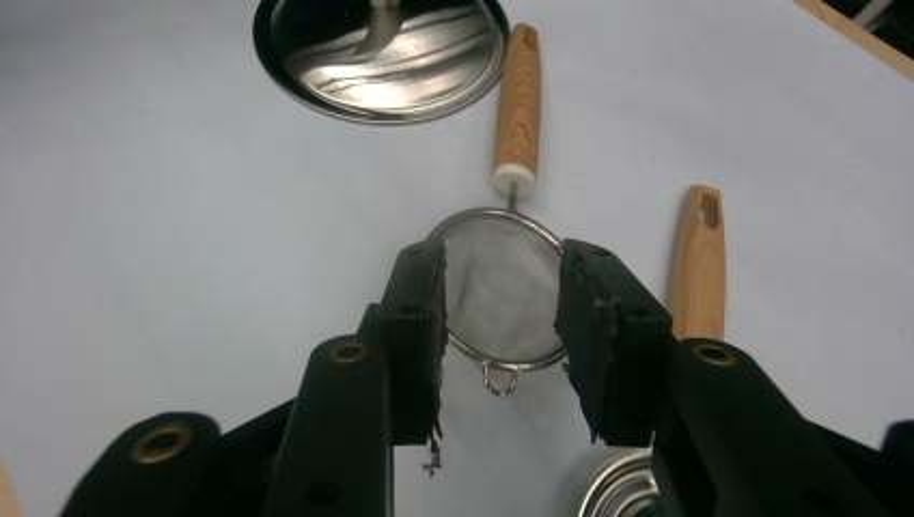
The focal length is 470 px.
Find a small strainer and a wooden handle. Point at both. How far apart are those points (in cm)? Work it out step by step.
Small strainer: pixel (503, 248), depth ~ 21.6 cm
Wooden handle: pixel (699, 263), depth ~ 20.8 cm
Gap across the image ~ 8.7 cm
Depth gap = 21.6 - 20.8 = 0.8 cm
Straight-line distance = sqrt(gap across the image**2 + depth gap**2) = sqrt(8.7**2 + 0.8**2) = 8.7 cm
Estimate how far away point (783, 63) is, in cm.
29.6
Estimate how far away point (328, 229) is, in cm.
21.5
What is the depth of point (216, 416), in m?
0.177
